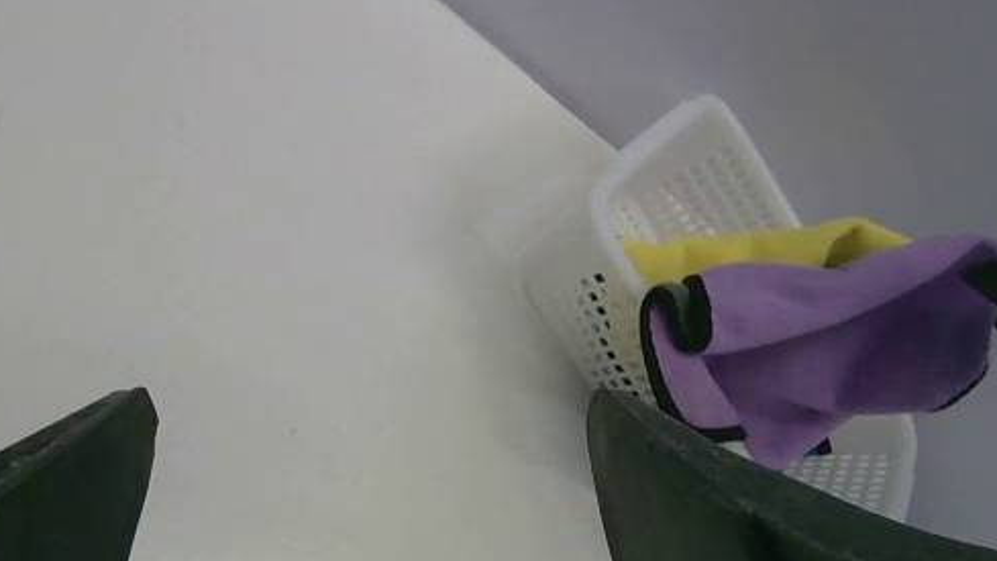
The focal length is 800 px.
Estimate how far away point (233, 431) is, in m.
0.394
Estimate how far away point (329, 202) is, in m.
0.483
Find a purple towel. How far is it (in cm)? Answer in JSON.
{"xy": [765, 351], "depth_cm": 49.5}
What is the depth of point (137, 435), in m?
0.141
